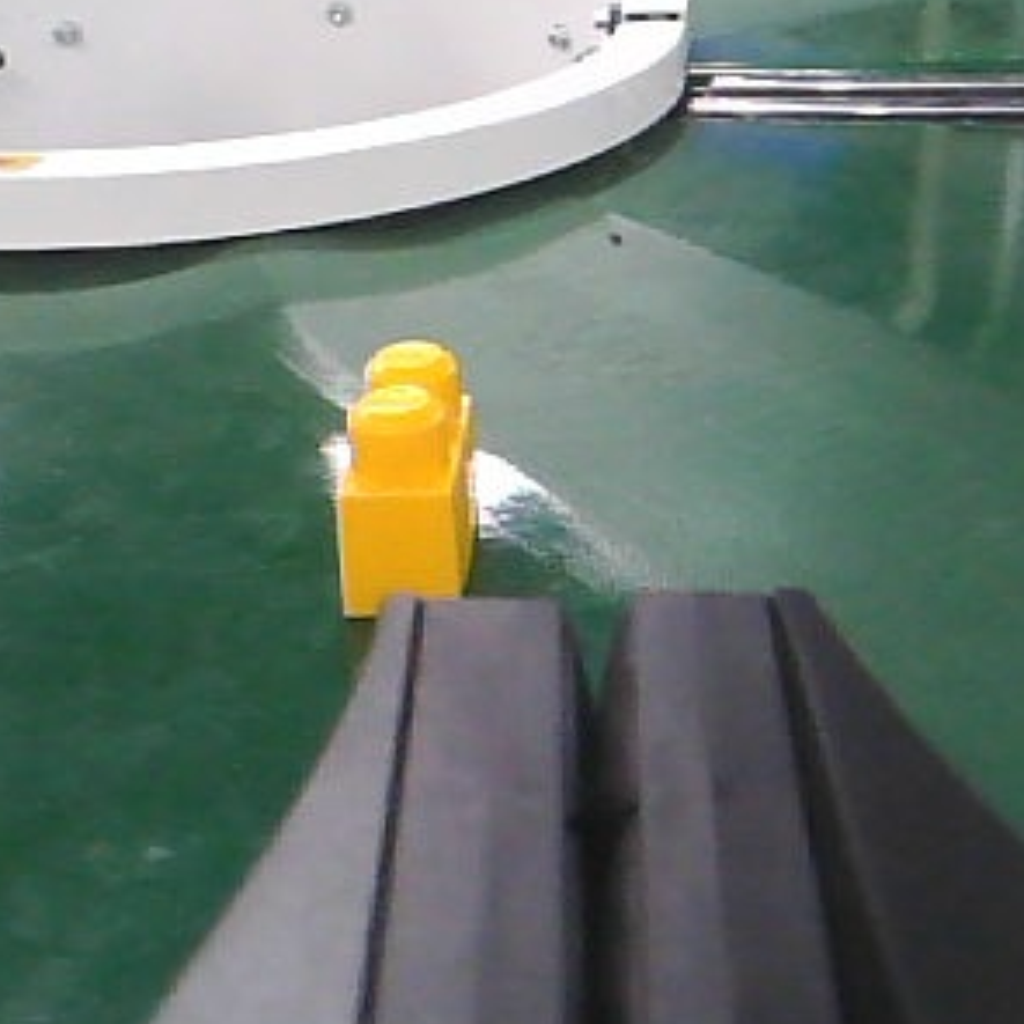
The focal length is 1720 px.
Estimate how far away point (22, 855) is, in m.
0.372
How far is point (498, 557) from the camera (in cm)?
48.7
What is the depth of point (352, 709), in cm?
10.6
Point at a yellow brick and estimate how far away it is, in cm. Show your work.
Pixel: (407, 487)
Edge pixels: (338, 480), (473, 480)
Apparent size = 473 - 338 = 135 px
True size ≈ 3.6 cm
Distance from the camera = focal length × true size / apparent size = 1720 × 3.6 / 135 = 45.9 cm
